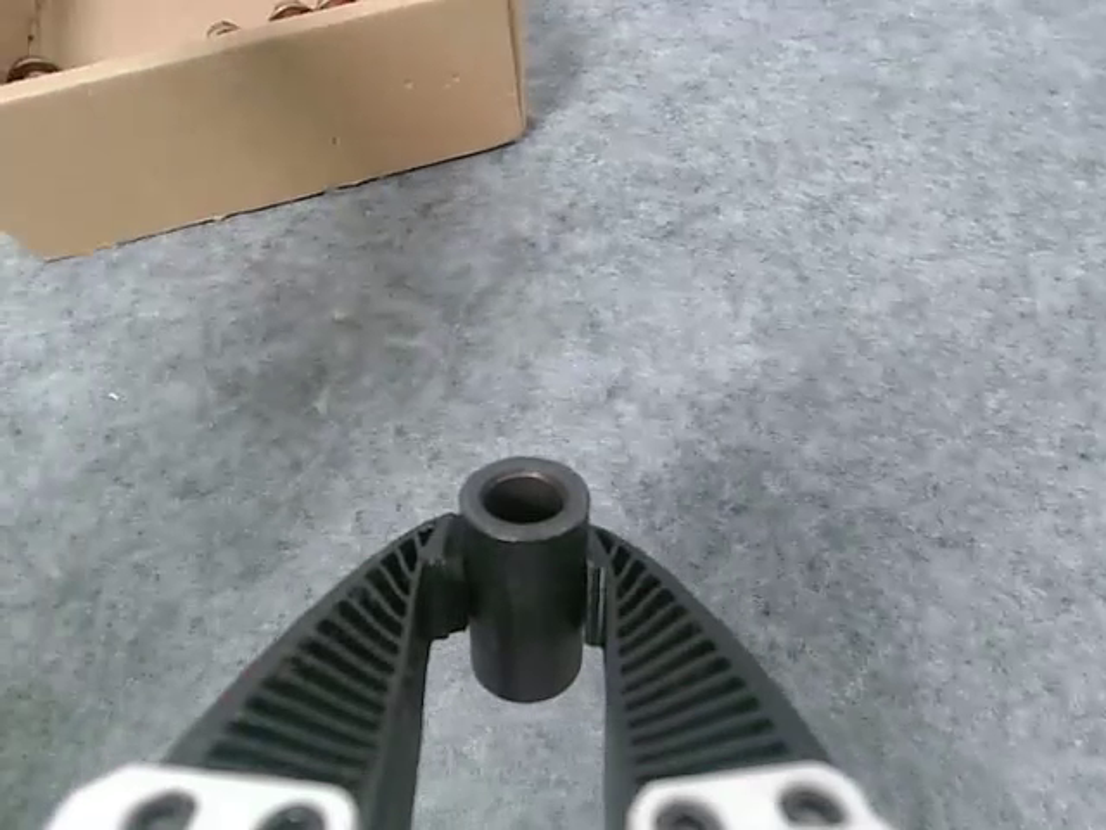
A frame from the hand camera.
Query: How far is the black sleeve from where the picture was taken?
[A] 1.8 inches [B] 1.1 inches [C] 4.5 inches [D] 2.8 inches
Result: [C] 4.5 inches
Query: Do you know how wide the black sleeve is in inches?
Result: 0.7 inches
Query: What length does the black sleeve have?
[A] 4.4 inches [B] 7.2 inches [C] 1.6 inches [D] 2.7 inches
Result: [C] 1.6 inches
